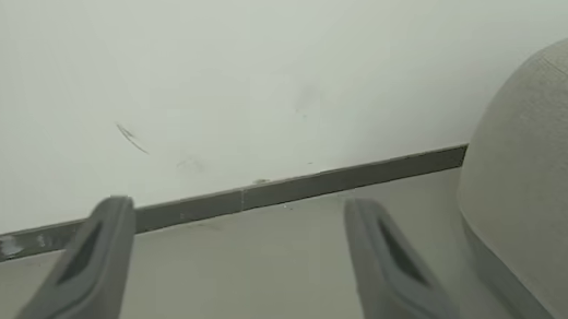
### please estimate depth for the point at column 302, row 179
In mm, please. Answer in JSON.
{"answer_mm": 917}

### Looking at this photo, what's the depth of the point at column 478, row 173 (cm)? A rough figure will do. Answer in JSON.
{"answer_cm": 68}

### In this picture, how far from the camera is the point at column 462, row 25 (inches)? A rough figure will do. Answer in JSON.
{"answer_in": 33}

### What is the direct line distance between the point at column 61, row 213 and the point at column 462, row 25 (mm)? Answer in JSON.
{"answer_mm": 684}

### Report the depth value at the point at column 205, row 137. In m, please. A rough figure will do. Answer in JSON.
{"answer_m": 0.81}

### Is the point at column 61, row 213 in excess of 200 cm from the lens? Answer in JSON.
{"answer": false}

